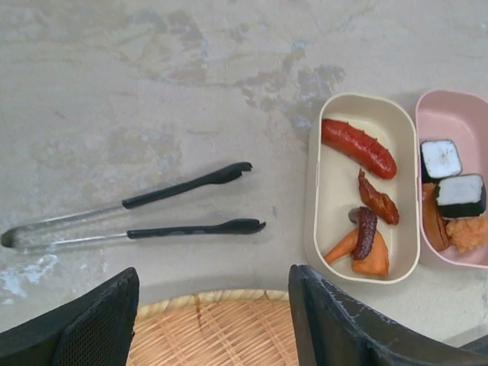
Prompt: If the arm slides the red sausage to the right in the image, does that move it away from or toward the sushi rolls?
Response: toward

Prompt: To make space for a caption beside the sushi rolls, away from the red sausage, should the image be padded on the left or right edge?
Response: right

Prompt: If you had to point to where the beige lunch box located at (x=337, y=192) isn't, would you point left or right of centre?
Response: left

